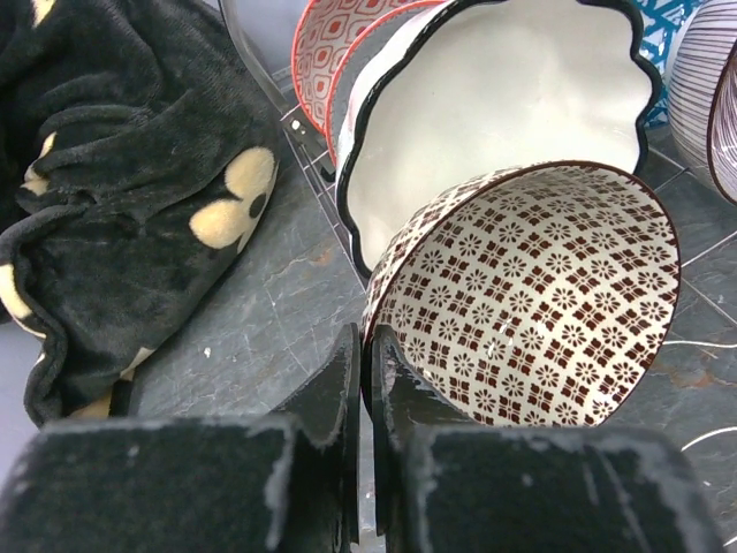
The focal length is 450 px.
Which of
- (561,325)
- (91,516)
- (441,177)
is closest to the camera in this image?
(91,516)

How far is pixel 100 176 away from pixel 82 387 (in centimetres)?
16.5

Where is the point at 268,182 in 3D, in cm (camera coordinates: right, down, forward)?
(-9.2, -8.0, 38.6)

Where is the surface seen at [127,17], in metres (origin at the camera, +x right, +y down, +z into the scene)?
(-0.184, -0.191, 0.330)

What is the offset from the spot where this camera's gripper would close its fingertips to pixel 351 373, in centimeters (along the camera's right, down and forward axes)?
(-0.3, 0.3, -4.7)

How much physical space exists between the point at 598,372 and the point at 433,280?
75 millimetres

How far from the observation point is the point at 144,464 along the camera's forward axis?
32 millimetres

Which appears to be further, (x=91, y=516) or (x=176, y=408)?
(x=176, y=408)

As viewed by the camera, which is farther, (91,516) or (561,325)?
(561,325)

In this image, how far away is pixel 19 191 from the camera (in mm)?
338

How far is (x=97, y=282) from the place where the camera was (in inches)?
12.90

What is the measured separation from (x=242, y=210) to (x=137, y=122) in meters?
0.096

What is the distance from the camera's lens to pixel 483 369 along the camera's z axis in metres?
0.183

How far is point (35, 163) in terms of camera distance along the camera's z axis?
33.7cm

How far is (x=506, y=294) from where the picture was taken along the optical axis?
0.600 feet

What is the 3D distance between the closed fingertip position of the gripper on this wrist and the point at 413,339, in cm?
3.2

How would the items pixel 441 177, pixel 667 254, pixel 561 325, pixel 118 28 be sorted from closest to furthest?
pixel 667 254, pixel 561 325, pixel 441 177, pixel 118 28

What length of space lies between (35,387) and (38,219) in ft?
0.401

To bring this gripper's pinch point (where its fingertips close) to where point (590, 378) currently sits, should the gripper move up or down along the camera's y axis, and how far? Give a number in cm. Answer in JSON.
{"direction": "down", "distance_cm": 2.1}

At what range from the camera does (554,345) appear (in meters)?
0.182

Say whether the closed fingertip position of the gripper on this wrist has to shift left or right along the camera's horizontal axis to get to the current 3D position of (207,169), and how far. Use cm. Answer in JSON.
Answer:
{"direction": "left", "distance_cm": 12.3}

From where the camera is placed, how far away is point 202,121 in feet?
1.074

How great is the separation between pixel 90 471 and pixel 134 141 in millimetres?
339

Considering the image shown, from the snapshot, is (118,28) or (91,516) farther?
(118,28)

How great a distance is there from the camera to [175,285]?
0.346 metres

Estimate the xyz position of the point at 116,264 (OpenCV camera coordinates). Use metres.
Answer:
(-0.191, -0.008, 0.329)

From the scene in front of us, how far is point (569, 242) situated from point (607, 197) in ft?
0.084
